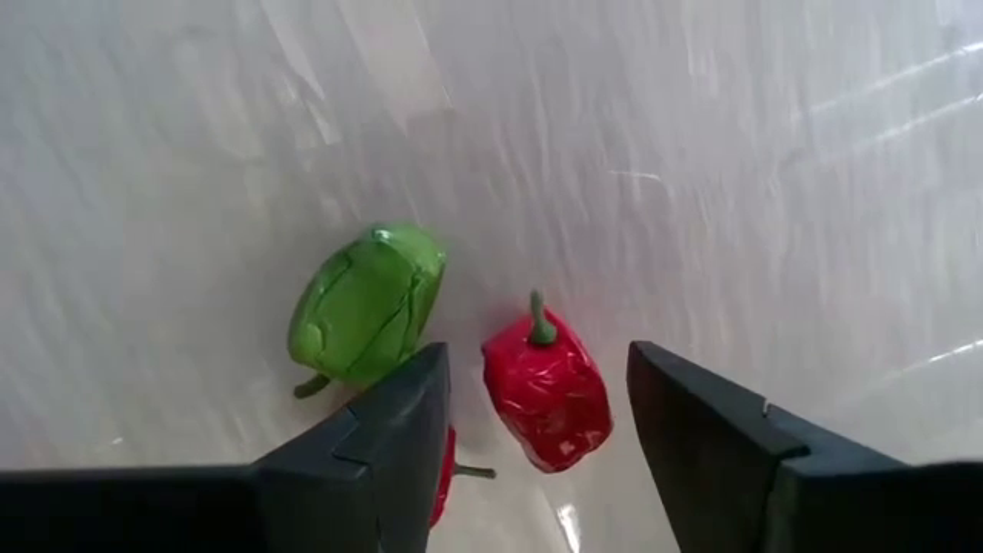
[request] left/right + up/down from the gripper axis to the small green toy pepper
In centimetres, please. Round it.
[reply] left: 4 centimeters, then up: 2 centimeters
